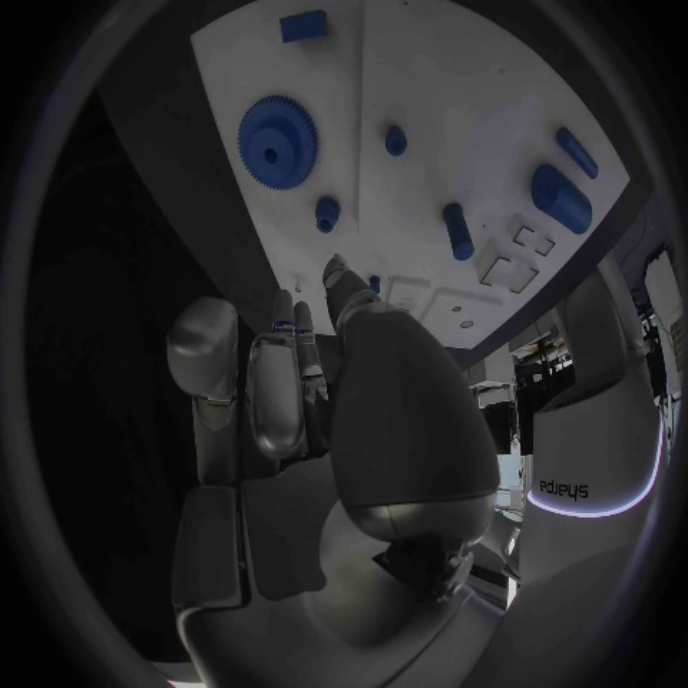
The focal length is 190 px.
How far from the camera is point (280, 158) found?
108 mm

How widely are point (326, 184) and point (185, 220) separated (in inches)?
7.25

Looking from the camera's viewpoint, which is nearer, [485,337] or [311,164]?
[311,164]

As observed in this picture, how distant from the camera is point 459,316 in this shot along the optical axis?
0.26m

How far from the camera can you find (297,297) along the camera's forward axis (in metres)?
0.29

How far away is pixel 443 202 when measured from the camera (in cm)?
12.8

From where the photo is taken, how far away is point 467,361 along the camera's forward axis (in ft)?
1.46

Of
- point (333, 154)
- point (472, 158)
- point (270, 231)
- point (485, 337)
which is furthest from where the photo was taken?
point (485, 337)

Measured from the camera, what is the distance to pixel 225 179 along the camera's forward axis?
141 mm

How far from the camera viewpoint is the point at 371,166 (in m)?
0.12

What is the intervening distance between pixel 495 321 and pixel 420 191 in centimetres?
25.4

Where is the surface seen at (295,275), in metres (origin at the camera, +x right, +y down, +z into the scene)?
(-0.059, -0.073, 0.248)

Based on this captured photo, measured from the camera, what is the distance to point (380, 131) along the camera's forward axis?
0.10 metres

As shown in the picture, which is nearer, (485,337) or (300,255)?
(300,255)

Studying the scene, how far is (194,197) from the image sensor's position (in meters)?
0.15

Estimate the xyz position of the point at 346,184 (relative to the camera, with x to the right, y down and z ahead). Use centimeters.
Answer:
(0.5, -10.8, 14.2)

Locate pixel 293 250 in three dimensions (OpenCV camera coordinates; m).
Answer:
(-0.055, -0.087, 0.210)

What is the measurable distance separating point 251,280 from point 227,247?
62 mm

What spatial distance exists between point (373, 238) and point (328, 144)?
3.58 inches

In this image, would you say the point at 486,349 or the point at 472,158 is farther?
the point at 486,349

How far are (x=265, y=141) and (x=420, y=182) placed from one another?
114mm

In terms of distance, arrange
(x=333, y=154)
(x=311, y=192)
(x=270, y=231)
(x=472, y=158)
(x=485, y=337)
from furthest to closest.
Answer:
(x=485, y=337) → (x=270, y=231) → (x=311, y=192) → (x=333, y=154) → (x=472, y=158)

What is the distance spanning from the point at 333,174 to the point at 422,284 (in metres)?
0.15
